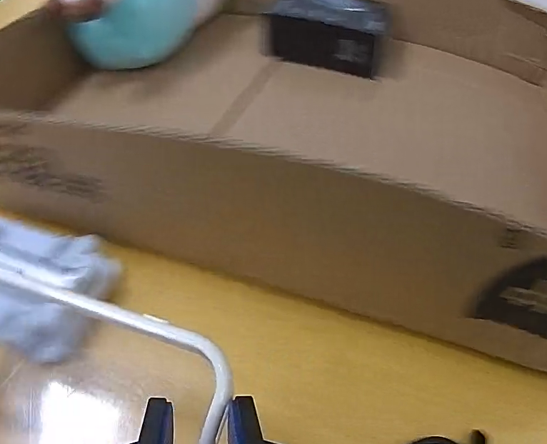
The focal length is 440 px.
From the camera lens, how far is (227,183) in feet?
0.533

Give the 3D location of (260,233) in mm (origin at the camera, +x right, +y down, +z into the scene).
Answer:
(-5, 5, 179)

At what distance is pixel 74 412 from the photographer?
0.161 m

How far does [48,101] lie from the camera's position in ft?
1.075

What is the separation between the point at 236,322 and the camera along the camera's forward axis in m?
0.198

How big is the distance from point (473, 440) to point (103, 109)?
319mm

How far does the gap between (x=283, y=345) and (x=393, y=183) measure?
0.304 feet

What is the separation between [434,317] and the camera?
0.178m

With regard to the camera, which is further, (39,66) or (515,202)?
(39,66)

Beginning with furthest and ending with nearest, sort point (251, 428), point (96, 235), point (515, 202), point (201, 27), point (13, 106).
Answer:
point (201, 27) > point (13, 106) > point (515, 202) > point (96, 235) > point (251, 428)

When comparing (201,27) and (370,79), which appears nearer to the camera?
(370,79)

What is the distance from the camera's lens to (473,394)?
0.577 feet

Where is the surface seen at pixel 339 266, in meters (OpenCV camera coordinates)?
(0.027, 0.018, 0.177)

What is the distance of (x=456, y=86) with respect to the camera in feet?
1.165

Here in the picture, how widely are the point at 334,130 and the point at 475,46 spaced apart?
0.230 m

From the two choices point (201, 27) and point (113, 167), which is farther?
point (201, 27)

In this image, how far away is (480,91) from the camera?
354 mm

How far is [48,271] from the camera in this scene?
0.619 ft

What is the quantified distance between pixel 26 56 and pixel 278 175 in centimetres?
27.2

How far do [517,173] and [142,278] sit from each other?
0.845 feet

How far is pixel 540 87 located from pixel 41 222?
1.516ft

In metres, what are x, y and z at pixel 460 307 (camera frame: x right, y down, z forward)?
(0.078, 0.032, 0.167)

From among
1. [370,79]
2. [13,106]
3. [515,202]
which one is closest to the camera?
[515,202]
